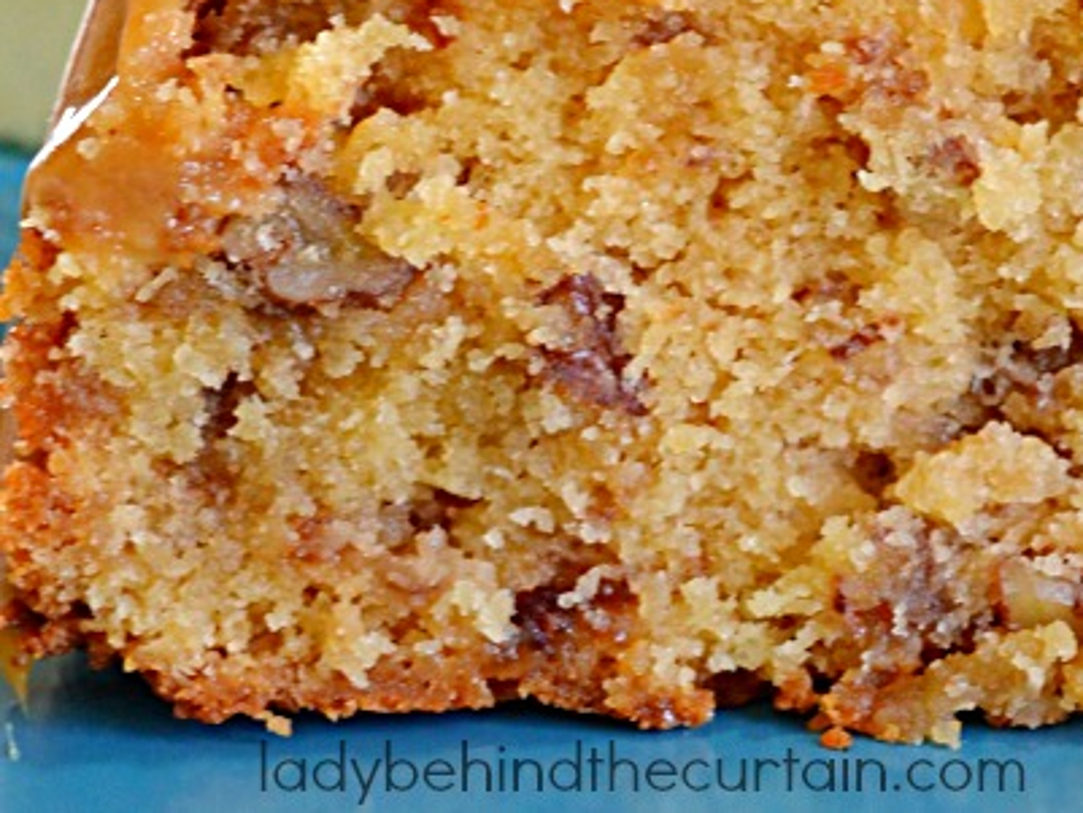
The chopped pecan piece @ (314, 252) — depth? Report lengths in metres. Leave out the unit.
0.296
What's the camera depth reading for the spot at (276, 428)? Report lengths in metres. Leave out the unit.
0.301
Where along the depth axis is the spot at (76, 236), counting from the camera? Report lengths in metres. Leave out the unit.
0.293
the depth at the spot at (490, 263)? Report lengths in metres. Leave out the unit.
0.298
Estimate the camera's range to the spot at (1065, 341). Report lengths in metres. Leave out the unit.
0.303
